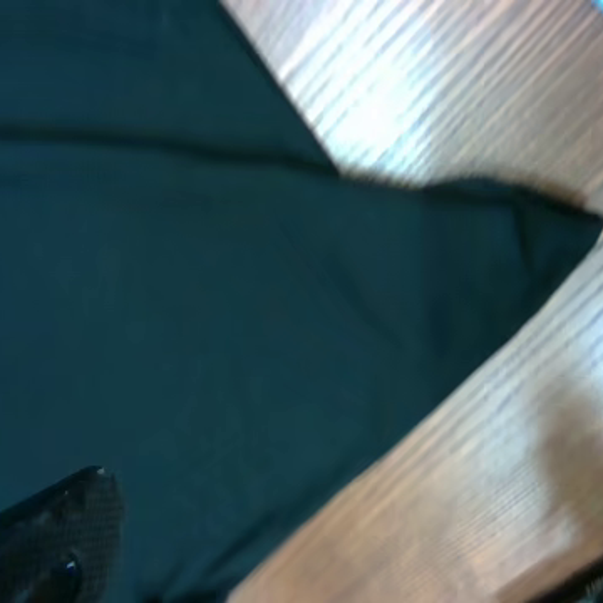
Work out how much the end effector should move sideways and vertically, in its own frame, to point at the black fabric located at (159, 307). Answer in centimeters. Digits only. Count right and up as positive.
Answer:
-14.3, -8.4
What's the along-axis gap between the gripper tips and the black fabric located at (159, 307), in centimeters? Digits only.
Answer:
25.5
